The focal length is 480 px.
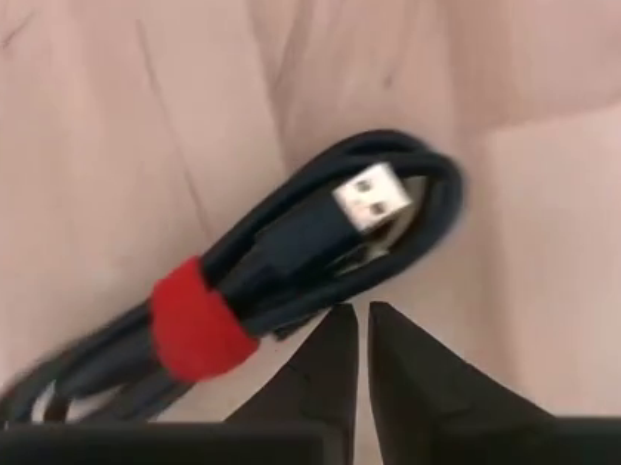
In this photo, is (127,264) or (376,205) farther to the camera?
(127,264)

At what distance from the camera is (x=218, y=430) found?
3.5cm

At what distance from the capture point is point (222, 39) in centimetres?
12.5

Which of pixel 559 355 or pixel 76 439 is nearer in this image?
pixel 76 439

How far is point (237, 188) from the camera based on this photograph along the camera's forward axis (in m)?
0.131

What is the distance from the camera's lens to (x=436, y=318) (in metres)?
0.131

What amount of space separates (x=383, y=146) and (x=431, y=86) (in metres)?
0.021

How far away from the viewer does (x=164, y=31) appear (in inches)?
4.97

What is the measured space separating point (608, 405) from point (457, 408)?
0.097m

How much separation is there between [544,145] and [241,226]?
0.079 metres

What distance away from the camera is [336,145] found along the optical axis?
117mm

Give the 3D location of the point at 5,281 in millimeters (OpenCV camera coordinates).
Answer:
(-90, 14, 142)

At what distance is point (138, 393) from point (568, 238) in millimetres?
119

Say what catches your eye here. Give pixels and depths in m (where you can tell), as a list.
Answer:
- red strap [201,322]: 0.111 m
- coiled black USB cable [278,273]

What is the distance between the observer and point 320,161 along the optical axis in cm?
11.5

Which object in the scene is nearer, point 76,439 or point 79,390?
point 76,439

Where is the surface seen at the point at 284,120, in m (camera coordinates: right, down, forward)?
(-0.007, -0.029, 0.127)

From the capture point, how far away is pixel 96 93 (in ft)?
0.429
